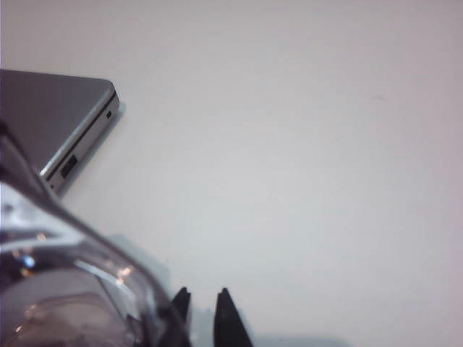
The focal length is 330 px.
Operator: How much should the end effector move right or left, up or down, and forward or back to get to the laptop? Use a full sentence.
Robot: Using the gripper's own axes, the move from the fingertips to the laptop is 3.9 inches left, 0.4 inches up and 4.7 inches forward.
